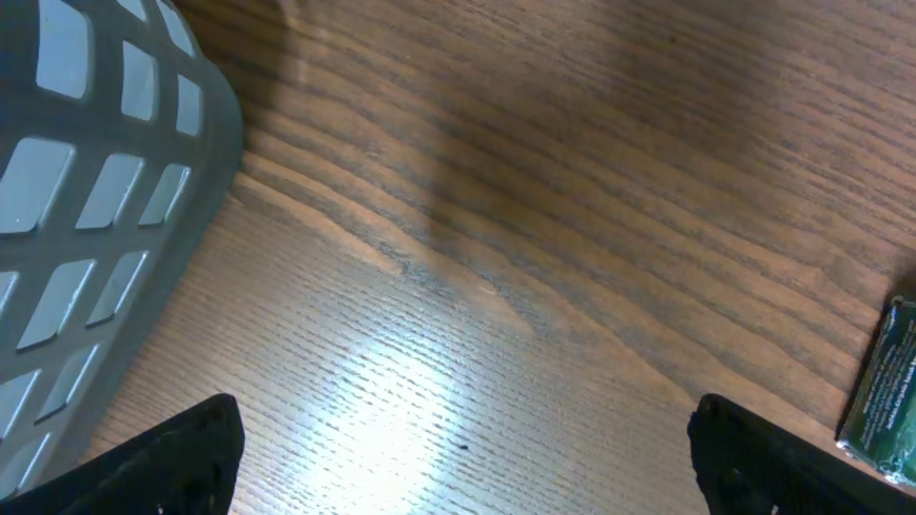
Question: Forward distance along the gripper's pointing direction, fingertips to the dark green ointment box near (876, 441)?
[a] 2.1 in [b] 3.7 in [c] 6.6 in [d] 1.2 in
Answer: [a] 2.1 in

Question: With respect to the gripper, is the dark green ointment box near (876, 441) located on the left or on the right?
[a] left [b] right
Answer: [b] right

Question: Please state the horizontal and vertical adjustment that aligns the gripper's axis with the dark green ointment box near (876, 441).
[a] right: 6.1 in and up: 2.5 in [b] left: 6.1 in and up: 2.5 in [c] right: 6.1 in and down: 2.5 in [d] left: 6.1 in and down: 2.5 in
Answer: [c] right: 6.1 in and down: 2.5 in

